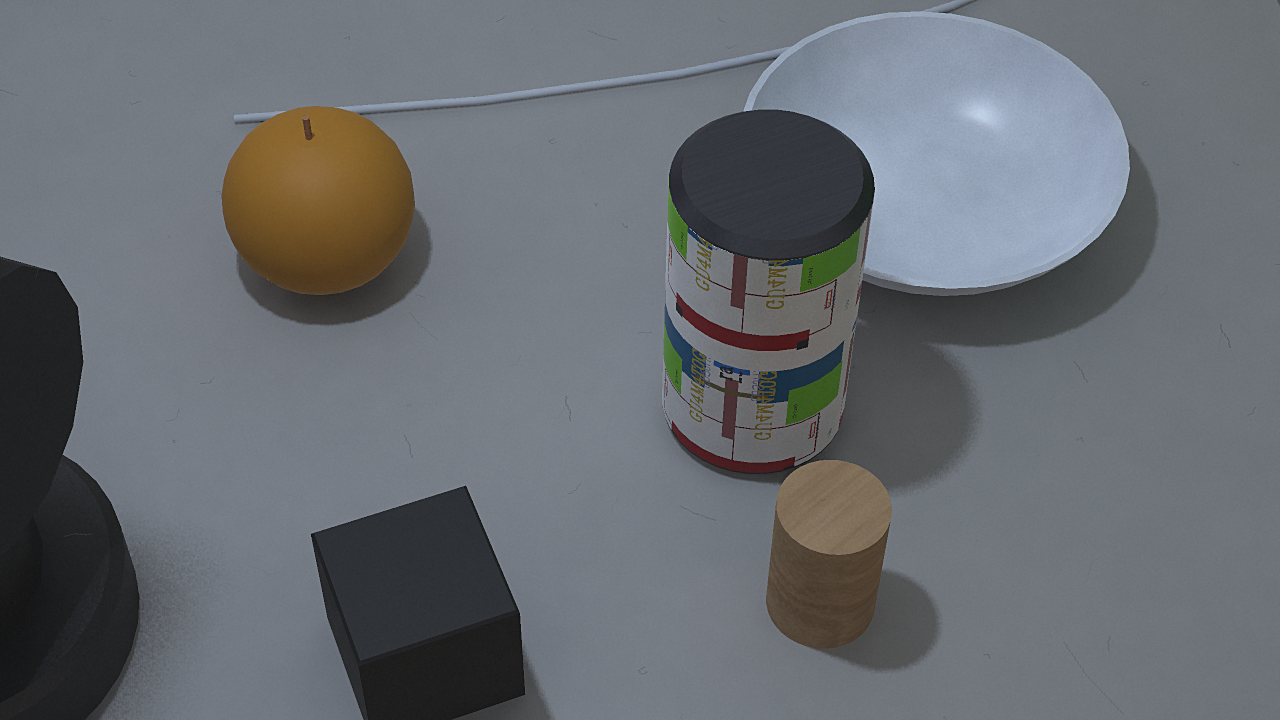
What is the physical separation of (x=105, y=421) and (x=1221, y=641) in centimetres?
39.8

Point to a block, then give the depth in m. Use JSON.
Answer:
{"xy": [421, 610], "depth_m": 0.642}

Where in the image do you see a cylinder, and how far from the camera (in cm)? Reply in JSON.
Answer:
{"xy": [827, 553], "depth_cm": 65.2}

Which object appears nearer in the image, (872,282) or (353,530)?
(353,530)

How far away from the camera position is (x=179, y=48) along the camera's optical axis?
2.875 feet

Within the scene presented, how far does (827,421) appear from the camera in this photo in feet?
2.39

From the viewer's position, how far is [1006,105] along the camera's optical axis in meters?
0.84

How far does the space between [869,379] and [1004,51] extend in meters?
0.16

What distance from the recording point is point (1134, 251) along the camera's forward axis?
809 mm

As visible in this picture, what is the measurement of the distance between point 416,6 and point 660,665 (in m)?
0.34

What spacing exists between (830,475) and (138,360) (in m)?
0.27

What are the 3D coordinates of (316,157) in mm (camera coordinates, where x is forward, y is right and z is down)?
(747, -116, -73)

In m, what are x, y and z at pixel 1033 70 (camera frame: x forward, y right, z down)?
(0.834, 0.157, -0.116)

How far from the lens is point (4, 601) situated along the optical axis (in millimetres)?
647

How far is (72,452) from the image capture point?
0.74 meters

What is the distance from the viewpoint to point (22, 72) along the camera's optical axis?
0.87 m

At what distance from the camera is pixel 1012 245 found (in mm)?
805

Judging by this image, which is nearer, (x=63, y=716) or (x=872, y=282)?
(x=63, y=716)
